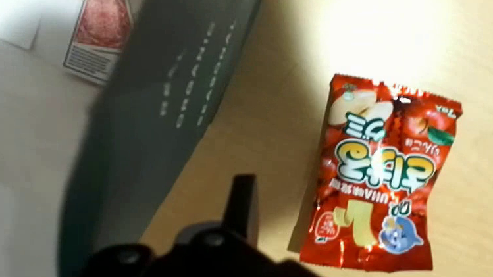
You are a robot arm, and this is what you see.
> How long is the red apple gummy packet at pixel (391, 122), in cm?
14
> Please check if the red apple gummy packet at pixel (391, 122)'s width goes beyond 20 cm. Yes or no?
No
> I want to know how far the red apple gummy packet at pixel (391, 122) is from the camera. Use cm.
36
